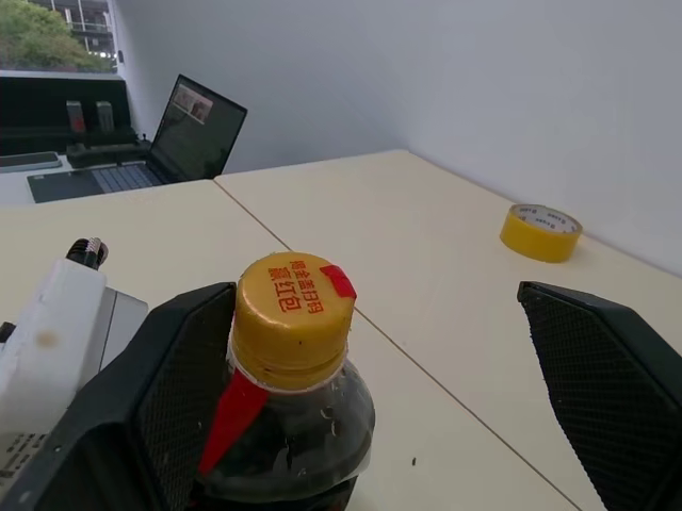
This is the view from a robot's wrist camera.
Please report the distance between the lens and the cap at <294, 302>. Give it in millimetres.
95 millimetres.

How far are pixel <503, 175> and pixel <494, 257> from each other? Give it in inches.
8.7 inches.

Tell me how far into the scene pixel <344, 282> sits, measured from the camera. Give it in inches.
3.9 inches.

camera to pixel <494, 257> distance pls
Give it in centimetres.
49.6 centimetres.

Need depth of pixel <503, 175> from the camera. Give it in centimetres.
65.9 centimetres.

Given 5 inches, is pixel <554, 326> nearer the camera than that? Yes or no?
Yes.

